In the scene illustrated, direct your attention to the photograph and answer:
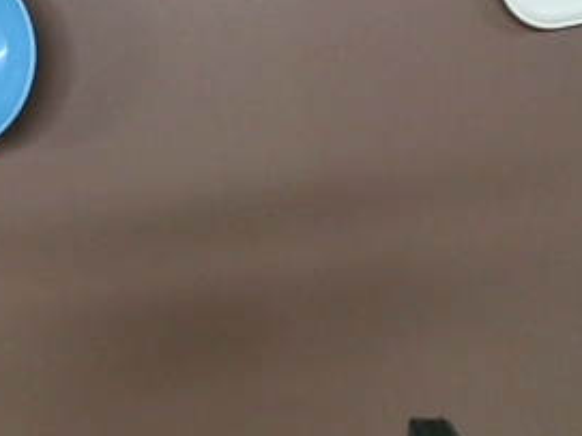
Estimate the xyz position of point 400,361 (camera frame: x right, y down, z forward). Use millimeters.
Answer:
(74, 97, 595)

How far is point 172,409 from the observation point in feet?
1.947

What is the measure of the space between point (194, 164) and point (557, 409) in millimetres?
302

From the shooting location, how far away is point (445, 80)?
55.8 centimetres

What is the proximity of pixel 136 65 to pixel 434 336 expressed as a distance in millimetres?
275

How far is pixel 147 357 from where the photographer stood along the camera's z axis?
23.04 inches

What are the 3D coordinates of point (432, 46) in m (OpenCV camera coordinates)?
(0.093, -0.114, 0.553)

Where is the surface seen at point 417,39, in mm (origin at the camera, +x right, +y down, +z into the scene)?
(84, -119, 551)

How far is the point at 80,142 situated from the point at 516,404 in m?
0.349

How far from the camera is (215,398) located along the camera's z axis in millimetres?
593

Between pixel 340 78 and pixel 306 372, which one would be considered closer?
pixel 340 78

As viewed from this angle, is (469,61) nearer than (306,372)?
Yes

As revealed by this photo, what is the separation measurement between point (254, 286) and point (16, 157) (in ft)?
0.607

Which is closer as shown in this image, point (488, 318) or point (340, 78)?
point (340, 78)

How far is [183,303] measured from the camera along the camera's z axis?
1.899 ft

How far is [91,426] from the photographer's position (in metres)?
0.593

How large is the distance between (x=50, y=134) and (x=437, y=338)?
29.8cm

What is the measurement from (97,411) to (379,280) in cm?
21.6

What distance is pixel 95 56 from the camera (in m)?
0.542

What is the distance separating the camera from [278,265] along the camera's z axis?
0.577 m

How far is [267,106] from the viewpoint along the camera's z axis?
21.84 inches
